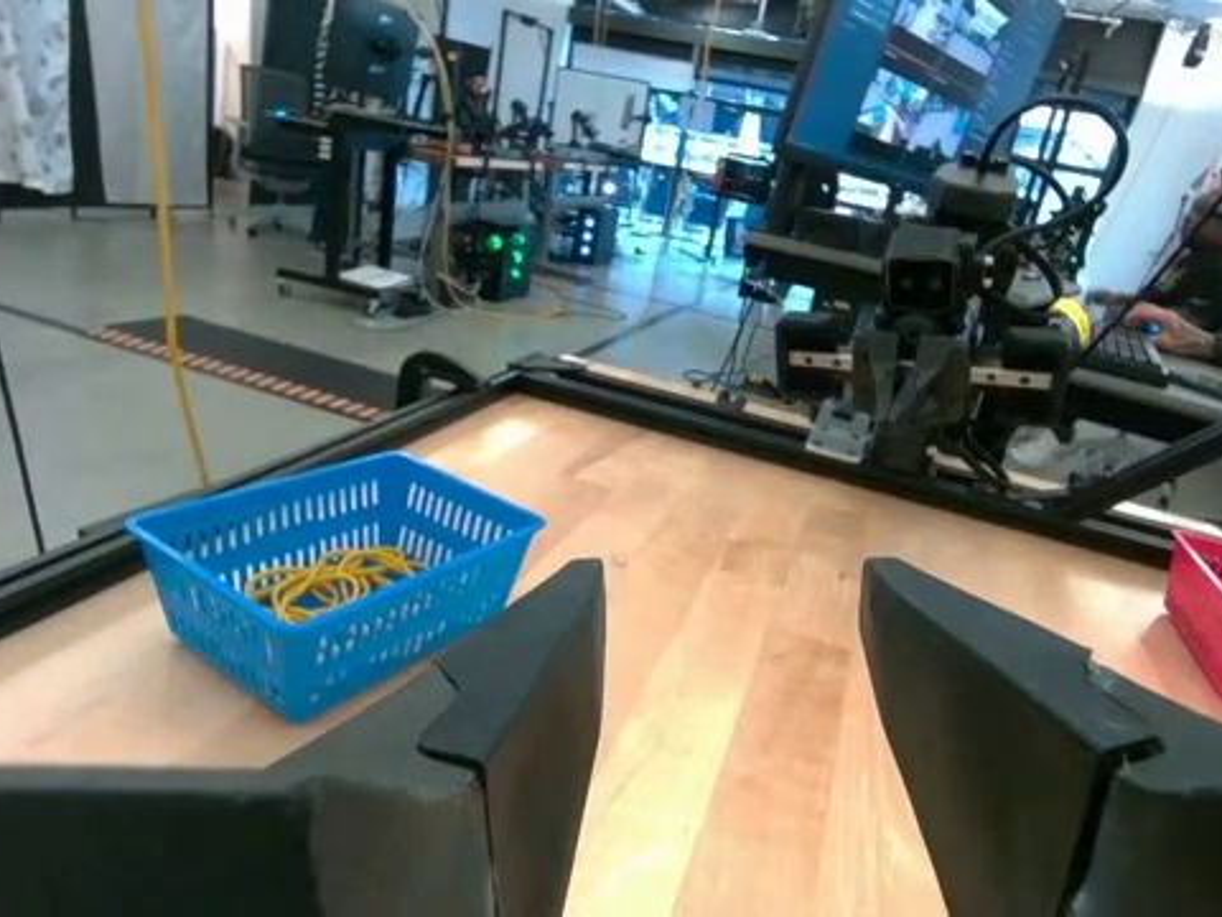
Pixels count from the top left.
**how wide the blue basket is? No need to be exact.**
16 cm.

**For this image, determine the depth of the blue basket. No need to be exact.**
45 cm.

